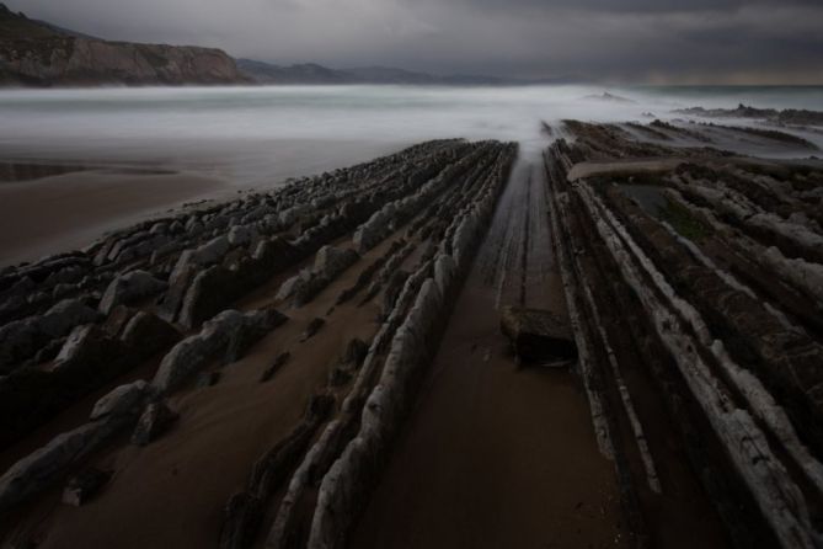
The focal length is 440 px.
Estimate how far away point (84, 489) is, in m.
2.510
